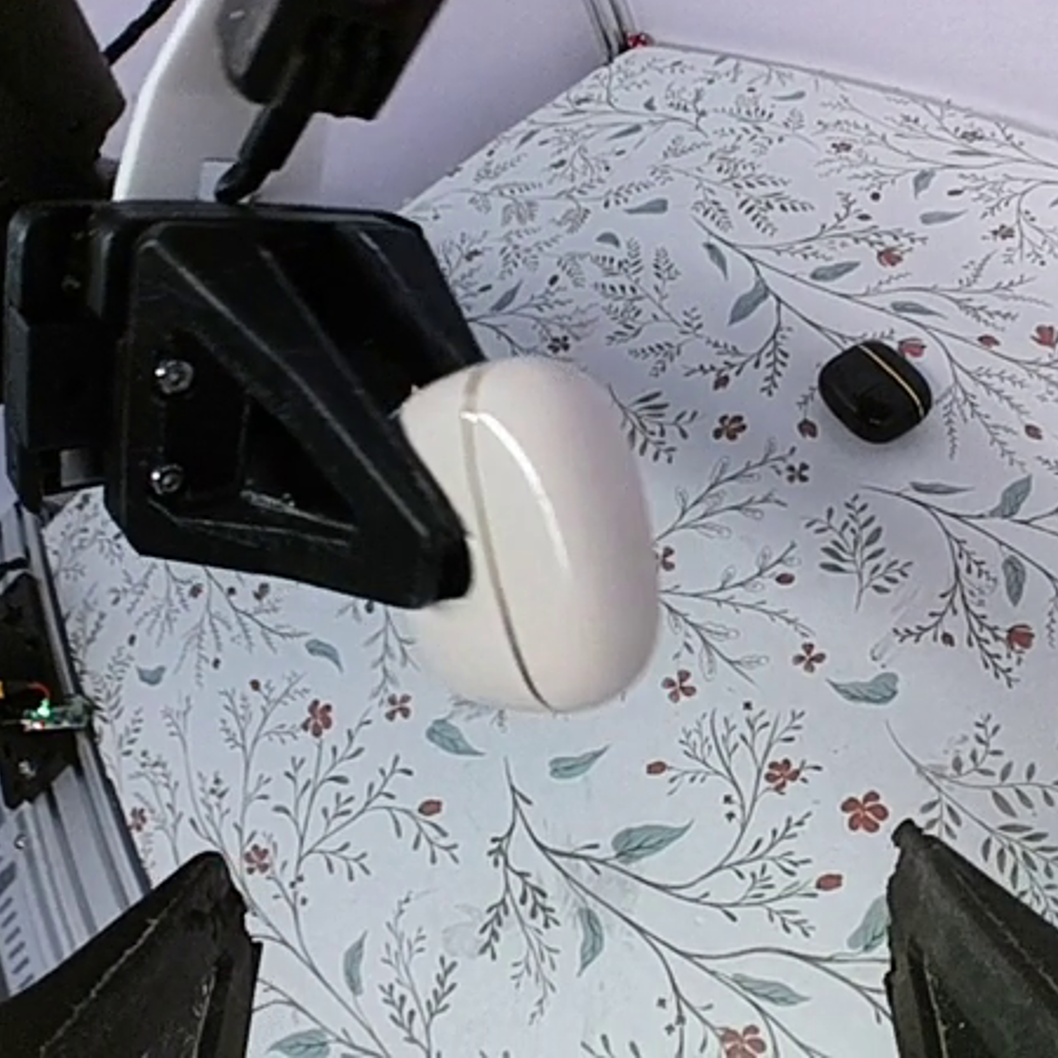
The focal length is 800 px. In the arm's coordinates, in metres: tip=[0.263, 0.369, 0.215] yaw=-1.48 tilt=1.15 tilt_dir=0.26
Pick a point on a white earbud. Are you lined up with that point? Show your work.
White earbud: at (518, 440)
Where the gripper would land if lowered vertically: (768, 974)
Error right in the picture ~ 0.005 m (as if seen from straight overhead; perspective puts the point's pixel left of the landing spot)
Error up in the picture ~ 0.054 m
Picture right, in the arm's axes = (cos(yaw), sin(yaw)) = (cos(-1.48), sin(-1.48)) = (0.091, -0.996)
Picture up, in the arm's axes = (-sin(yaw), cos(yaw)) = (0.996, 0.091)
Move = error right * picture right + error up * picture up = 0.005 * (0.091, -0.996) + 0.054 * (0.996, 0.091) = (0.054, 0.000) m
Goal = tip + move = (0.263, 0.369) + (0.054, 0.000) = (0.317, 0.369) m
Length of the move = sqrt(0.054**2 + 0.000**2) = 0.054 m
Lined up (within 0.02 m)? 0.054 >= 0.02, so no
